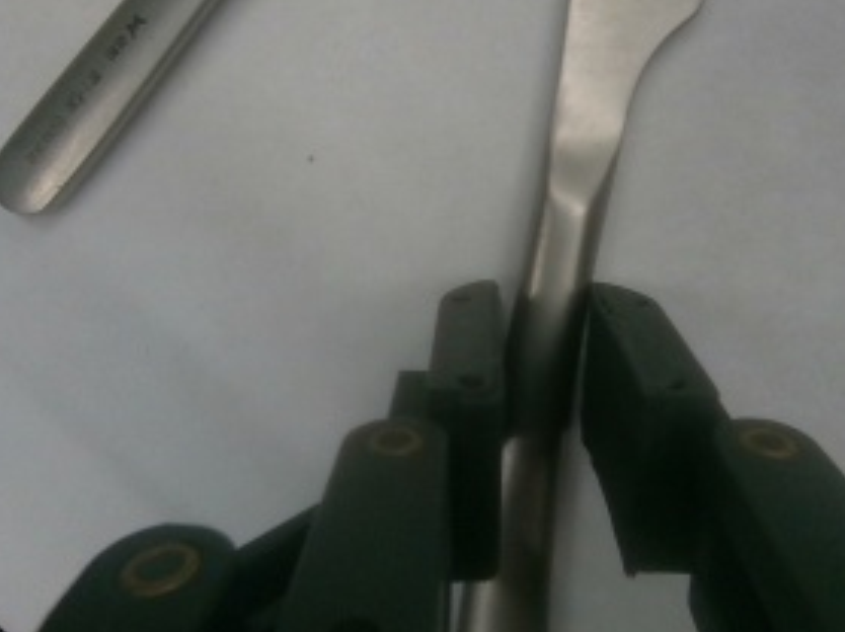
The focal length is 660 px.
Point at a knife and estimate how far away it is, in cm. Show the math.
Pixel: (50, 153)
Edges: (97, 33), (157, 80)
Span in pixels = sqrt((157 - 97)^2 + (80 - 33)^2) = 76 px
Actual span ≈ 1.2 cm
Depth = focal length * actual span / span in pixels = 660 * 1.2 / 76 = 10.4 cm
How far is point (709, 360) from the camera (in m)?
0.109
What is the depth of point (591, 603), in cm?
11.3
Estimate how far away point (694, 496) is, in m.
0.069
